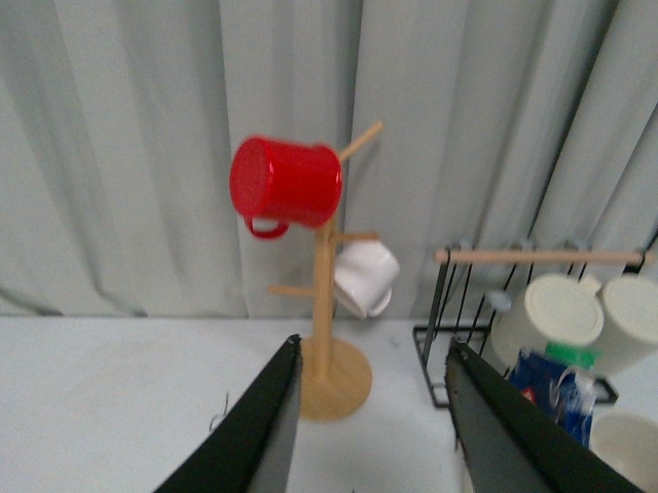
depth of point 311,405 relative to point 575,373, how much more
Give it in centimetres. No need to be exact. Don't use digits.
twenty centimetres
which is nearer, point 261,401 or point 90,84
point 261,401
Range to point 126,176, in centimetres? No need to be exact. Don't use digits.
forty-three centimetres
How far away does point 440,340 sit from the point where this was shot, in centimetres? No need to be exact. Don't use digits.
fifty-seven centimetres
For the log: distance between point 575,373 and point 440,340, in centimetres? No need to be exact. Don't use digits.
thirty-one centimetres
Judge whether point 369,153 lies more than 80 centimetres away from the camera. True or false?
false
